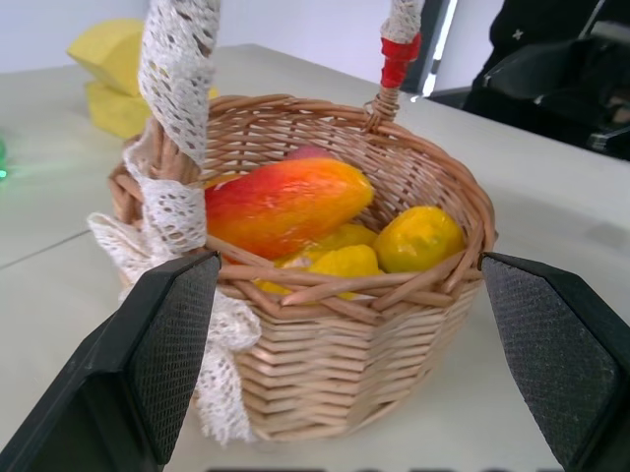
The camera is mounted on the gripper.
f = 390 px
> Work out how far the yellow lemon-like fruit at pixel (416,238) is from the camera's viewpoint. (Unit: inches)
approximately 8.3 inches
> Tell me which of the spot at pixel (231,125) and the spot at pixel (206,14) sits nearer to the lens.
the spot at pixel (206,14)
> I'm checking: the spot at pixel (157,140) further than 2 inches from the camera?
yep
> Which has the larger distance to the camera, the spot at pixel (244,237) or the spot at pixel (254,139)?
the spot at pixel (254,139)
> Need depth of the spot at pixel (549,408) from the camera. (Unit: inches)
approximately 2.9 inches
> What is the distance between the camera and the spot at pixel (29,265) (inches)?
approximately 9.9 inches
